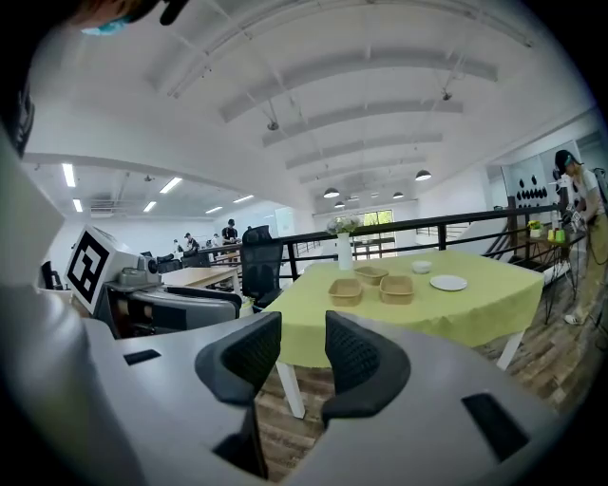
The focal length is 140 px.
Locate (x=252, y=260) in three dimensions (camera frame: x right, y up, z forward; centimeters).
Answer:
(-48.6, -20.3, 136.5)

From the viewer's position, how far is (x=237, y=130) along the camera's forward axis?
2.699 metres

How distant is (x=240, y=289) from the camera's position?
4.959 feet

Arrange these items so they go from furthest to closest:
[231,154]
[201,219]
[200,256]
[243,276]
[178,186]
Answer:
[201,219]
[178,186]
[231,154]
[200,256]
[243,276]

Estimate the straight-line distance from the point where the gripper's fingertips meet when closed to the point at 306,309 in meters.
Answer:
0.427

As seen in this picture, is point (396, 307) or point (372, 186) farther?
point (372, 186)

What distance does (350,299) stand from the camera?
1.493ft

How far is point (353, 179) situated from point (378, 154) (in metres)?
1.621

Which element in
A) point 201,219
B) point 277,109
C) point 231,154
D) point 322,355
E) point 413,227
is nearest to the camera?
point 322,355

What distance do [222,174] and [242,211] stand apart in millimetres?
3502

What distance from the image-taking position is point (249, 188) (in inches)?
138.57

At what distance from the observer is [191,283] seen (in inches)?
39.35

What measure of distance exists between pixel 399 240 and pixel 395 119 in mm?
4520

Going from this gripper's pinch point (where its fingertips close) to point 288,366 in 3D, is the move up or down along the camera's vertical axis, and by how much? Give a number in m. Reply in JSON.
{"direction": "down", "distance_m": 0.394}

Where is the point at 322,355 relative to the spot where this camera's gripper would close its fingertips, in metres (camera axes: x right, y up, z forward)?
(0.074, -0.315, 0.276)

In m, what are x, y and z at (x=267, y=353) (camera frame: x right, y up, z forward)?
(-0.023, -0.076, 0.080)

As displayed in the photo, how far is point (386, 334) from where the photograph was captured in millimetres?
59

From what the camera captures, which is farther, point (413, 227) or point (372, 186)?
point (372, 186)

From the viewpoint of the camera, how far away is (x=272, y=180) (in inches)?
171.71

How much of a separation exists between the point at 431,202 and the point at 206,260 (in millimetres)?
7249

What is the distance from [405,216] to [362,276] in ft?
22.313

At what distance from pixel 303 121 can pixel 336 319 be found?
412.0cm

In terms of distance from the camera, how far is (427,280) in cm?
48.8

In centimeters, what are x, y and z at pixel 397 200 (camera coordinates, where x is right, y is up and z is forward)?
(445.2, 182.4, 581.8)

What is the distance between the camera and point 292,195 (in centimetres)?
549.5

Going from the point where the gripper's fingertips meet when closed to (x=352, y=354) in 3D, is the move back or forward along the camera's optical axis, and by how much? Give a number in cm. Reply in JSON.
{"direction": "back", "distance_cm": 4.0}

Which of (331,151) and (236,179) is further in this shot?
(331,151)
